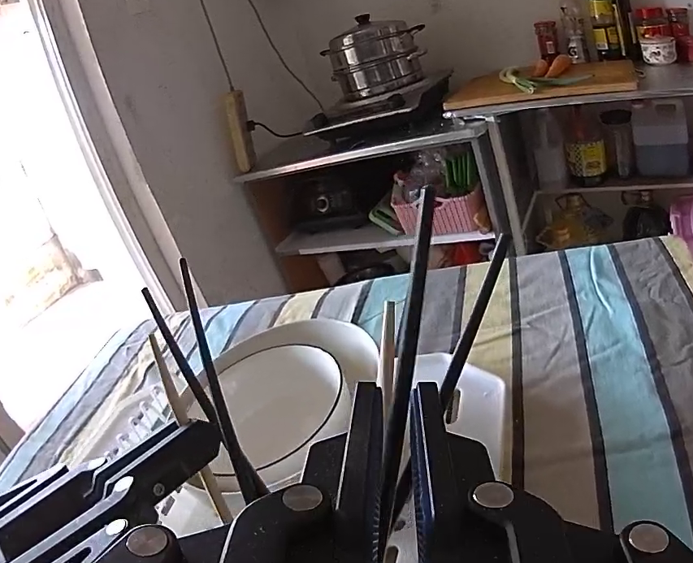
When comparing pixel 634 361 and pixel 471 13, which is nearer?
pixel 634 361

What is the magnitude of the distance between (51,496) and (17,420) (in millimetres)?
1046

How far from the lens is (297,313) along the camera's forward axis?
0.55m

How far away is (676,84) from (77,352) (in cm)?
281.1

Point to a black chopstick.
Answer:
(413, 297)

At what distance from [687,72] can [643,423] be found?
1.01 m

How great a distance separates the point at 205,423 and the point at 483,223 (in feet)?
3.48

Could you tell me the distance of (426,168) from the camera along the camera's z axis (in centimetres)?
122.3

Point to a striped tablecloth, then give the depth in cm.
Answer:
(623, 378), 30.9 cm

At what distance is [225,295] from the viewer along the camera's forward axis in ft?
4.64

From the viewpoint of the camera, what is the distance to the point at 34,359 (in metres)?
2.57

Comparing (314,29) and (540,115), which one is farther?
(314,29)

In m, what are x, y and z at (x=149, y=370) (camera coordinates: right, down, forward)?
(-0.236, 0.105, 0.558)

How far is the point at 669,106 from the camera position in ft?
3.46

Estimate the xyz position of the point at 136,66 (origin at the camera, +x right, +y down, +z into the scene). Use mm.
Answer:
(-551, -545, 1122)

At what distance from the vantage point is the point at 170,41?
1.19 metres

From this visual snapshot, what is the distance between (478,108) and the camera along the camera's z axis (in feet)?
3.34

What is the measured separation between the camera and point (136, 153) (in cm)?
115.3

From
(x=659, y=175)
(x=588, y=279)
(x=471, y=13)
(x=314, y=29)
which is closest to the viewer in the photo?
(x=588, y=279)
